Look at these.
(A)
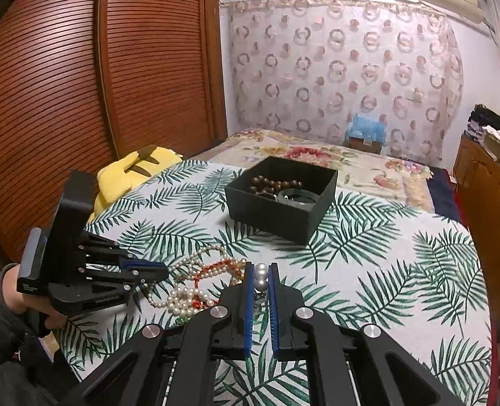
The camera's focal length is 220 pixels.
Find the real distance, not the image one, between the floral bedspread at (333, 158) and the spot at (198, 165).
approx. 915 mm

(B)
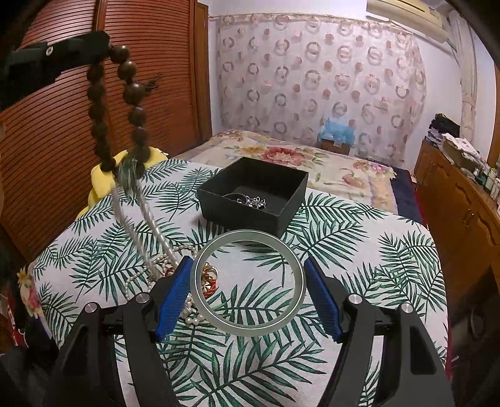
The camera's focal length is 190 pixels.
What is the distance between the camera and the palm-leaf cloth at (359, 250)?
approx. 241 mm

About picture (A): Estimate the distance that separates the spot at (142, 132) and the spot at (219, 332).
approx. 1101 mm

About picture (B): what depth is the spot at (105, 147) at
approx. 98 mm

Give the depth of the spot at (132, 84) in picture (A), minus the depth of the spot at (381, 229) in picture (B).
533 mm

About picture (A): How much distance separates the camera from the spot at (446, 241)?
approx. 237 mm

